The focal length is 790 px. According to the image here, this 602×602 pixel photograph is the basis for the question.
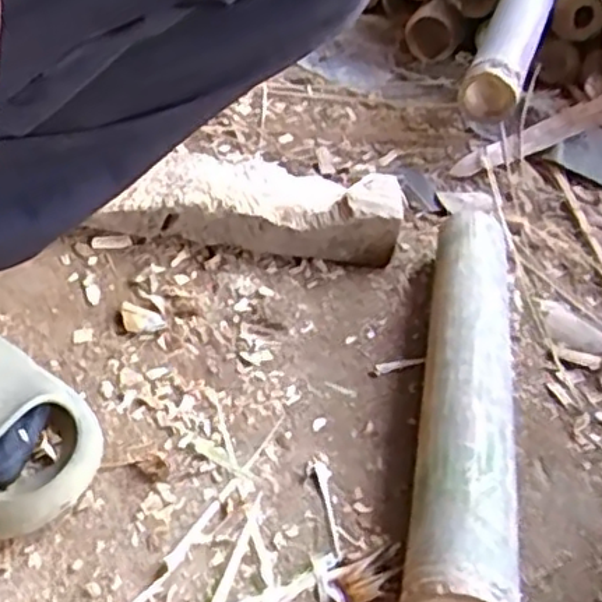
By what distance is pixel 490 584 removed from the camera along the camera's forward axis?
39.9 centimetres

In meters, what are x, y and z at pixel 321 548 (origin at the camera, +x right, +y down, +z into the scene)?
(0.011, 0.142, 0.459)

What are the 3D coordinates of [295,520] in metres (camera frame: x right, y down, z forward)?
(-0.004, 0.130, 0.473)

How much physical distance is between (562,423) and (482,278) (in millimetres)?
116

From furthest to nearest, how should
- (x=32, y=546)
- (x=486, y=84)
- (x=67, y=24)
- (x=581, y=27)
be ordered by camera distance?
(x=581, y=27)
(x=486, y=84)
(x=32, y=546)
(x=67, y=24)

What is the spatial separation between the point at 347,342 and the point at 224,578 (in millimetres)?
216

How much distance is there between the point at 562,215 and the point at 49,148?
1.638 feet

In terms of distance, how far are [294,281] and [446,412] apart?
20.0cm

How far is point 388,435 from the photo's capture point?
53.6 cm

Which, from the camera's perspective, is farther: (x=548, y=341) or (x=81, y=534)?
(x=548, y=341)

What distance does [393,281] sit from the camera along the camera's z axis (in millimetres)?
662

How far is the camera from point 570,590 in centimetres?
46.9

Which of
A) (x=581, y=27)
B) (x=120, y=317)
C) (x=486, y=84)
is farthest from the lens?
(x=581, y=27)

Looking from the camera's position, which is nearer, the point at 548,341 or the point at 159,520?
the point at 159,520

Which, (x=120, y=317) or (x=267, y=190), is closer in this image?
(x=120, y=317)

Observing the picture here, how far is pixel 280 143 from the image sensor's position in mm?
801

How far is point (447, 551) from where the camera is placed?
0.414 m

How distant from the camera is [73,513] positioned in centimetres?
45.9

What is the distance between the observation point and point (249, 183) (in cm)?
66.9

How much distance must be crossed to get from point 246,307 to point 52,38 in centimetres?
27.8

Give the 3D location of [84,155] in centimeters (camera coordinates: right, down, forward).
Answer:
(-12.5, -8.4, 44.6)

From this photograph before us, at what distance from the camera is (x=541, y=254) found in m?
0.707

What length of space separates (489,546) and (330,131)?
0.511 metres
